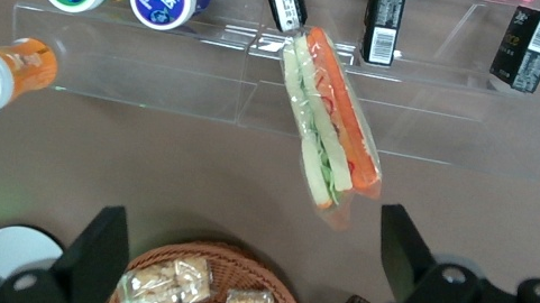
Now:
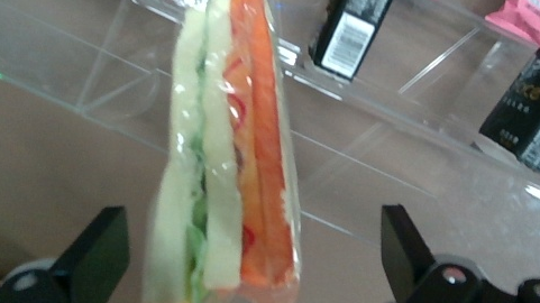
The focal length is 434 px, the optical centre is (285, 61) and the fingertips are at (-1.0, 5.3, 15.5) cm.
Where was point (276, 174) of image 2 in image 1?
[357, 132]
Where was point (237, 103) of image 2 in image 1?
[327, 101]
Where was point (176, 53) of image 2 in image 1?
[286, 80]
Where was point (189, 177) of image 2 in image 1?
[314, 144]
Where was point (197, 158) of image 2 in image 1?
[315, 134]
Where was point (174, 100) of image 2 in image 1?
[293, 106]
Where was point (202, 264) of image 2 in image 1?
[333, 181]
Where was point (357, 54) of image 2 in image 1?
[389, 49]
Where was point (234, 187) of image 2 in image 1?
[338, 143]
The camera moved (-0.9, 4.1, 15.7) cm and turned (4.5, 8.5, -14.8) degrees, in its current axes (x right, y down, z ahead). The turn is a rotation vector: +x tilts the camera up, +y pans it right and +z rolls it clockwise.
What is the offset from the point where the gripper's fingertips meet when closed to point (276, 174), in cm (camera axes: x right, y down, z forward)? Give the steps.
Same point in image 1: (357, 132)
Lens distortion: small
Without the rotation = (357, 132) rotated by (-4.5, -8.5, 14.8) degrees = (268, 174)
Disparity in x = 268 - 276 = -8 px, too small to triangulate
Estimated depth ≈ 17.0 cm
Right of the camera = (x - centre x) * depth / focal length = (276 - 285) * 17.0 / 434 = -0.4 cm
Down from the camera = (y - centre y) * depth / focal length = (174 - 61) * 17.0 / 434 = 4.4 cm
Offset = (right, down, depth) - fingertips = (-0.4, 4.4, 17.0) - (-1.0, 5.3, 15.5) = (0.6, -0.9, 1.5) cm
Would the fingertips close on that exact spot? no
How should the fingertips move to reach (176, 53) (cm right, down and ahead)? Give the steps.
Same point in image 1: (286, 80)
Lens distortion: small
Without the rotation = (286, 80) rotated by (-4.5, -8.5, 14.8) degrees = (212, 106)
Disparity in y = 106 - 53 = 53 px
Pixels from centre = 106 - 61 = 45 px
Depth = (focal length * move down - pixels from centre * move ahead) / disparity = (434 * 4.1 - 45 * 15.7) / 53 = (1779.4 - 706.5) / 53 = 1072.9 / 53 = 20.2 cm
Right of the camera = (x - centre x) * depth / focal length = (176 - 285) * 20.2 / 434 = -5.1 cm
Down from the camera = (y - centre y) * depth / focal length = (53 - 61) * 20.2 / 434 = -0.4 cm
Offset = (right, down, depth) - fingertips = (-5.1, -0.4, 20.2) - (-1.0, 5.3, 15.5) = (-4.1, -5.7, 4.7) cm
Would the fingertips close on that exact spot? no
